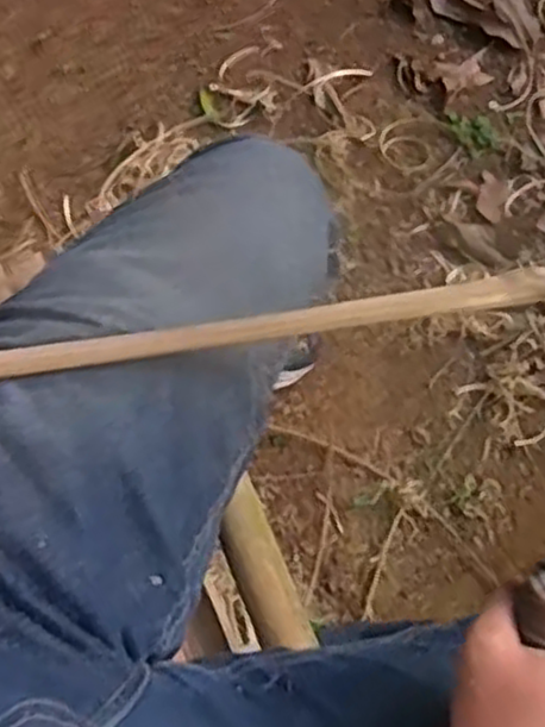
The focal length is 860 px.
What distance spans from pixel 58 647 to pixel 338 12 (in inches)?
41.80

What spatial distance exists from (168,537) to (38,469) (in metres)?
0.082

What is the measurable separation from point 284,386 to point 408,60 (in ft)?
1.740

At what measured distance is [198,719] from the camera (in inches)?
17.88

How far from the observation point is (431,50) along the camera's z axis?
47.98 inches

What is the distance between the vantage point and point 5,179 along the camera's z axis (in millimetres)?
1187

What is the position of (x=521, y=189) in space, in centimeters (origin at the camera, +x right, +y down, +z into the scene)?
(34.3, -24.0, 114.0)

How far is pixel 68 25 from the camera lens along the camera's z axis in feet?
4.124

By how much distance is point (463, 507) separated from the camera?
1.043 meters

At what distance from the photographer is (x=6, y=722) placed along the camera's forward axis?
15.67 inches

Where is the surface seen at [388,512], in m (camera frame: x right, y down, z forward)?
(0.139, 0.170, 1.043)

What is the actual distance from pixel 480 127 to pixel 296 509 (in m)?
0.582

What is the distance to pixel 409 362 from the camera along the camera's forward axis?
43.01 inches

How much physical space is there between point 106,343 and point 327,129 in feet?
2.684

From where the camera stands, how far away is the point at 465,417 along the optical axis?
1066 mm

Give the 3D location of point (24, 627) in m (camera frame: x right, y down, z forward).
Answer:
(-0.113, 0.119, 0.431)

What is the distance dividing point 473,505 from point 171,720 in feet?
2.180

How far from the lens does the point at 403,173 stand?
3.809 ft
